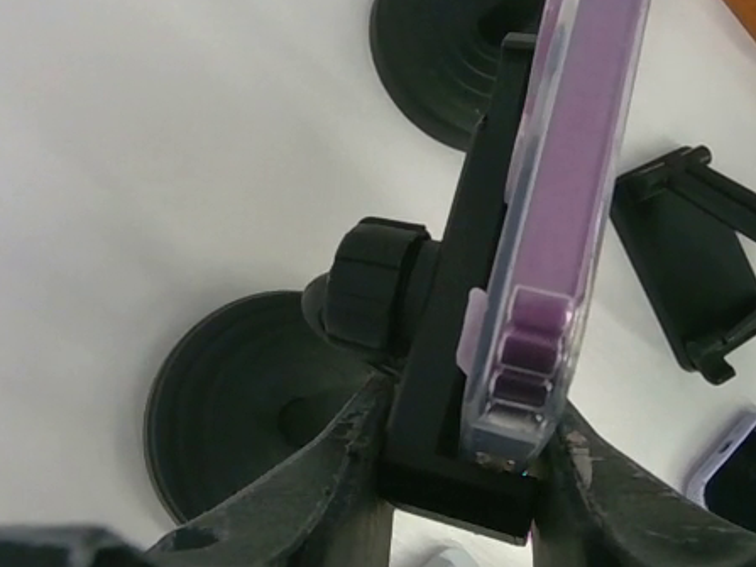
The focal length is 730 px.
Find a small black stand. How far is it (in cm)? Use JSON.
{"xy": [684, 212], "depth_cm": 40.6}
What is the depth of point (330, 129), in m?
0.339
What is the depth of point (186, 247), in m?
0.305
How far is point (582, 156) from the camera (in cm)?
8.9
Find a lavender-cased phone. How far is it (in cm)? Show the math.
Pixel: (520, 342)
Edges: (509, 181), (608, 204)
Apparent size = sqrt((608 - 509)^2 + (204 - 181)^2) = 102 px
Real size ≈ 1.2 cm
Depth = focal length * real size / apparent size = 730 * 1.2 / 102 = 8.6 cm
